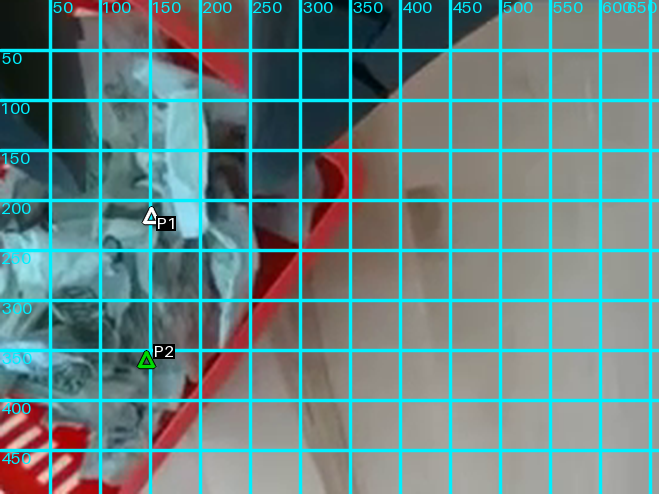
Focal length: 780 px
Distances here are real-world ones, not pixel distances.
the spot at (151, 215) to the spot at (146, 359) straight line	0.046 metres
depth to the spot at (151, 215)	0.208 metres
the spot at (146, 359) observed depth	0.226 metres
